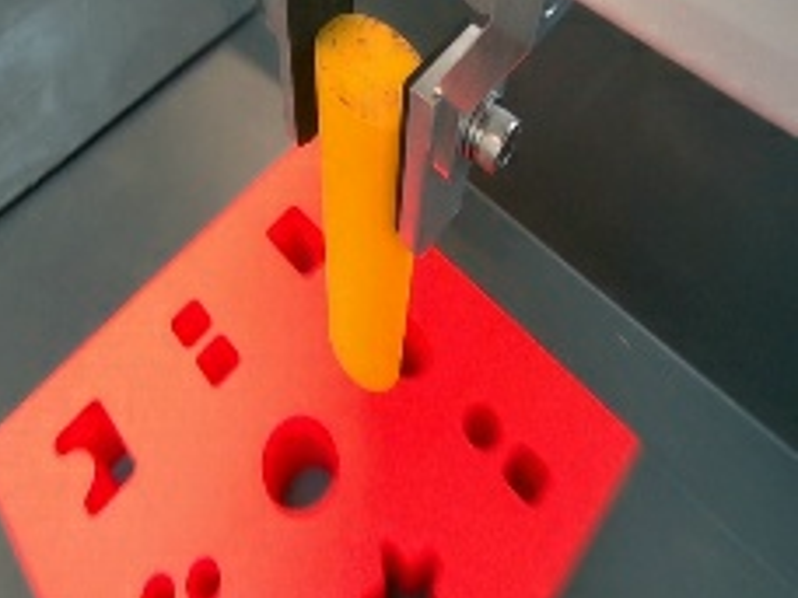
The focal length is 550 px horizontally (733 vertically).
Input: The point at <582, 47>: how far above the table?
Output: It's 9.4 centimetres up.
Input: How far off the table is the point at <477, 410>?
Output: It's 4.5 centimetres up.
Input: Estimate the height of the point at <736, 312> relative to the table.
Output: It's 3.5 centimetres up.
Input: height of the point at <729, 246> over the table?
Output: Its height is 5.8 centimetres.
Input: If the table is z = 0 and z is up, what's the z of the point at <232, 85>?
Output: Its height is 0.0 centimetres.
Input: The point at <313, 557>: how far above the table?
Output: It's 4.9 centimetres up.
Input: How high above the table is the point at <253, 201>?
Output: It's 4.8 centimetres up.
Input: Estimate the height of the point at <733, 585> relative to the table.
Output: It's 0.0 centimetres up.
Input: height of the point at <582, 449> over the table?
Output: It's 4.8 centimetres up.
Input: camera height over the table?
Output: The camera is at 29.2 centimetres.
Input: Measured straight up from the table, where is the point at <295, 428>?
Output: It's 4.1 centimetres up.
